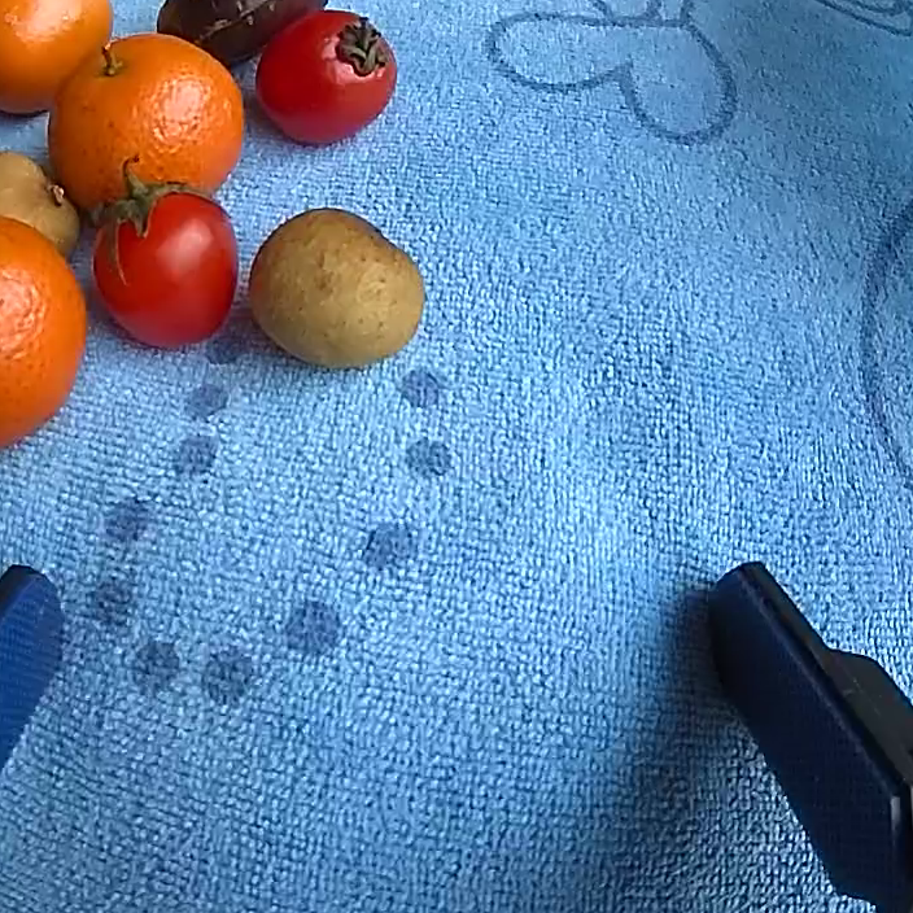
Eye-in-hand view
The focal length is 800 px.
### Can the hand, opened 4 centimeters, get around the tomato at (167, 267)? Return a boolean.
True

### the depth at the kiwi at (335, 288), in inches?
4.7 inches

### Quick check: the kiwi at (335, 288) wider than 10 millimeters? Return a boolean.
True

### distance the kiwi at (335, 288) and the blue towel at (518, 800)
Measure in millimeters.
78 millimeters

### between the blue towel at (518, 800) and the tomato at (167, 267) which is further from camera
The tomato

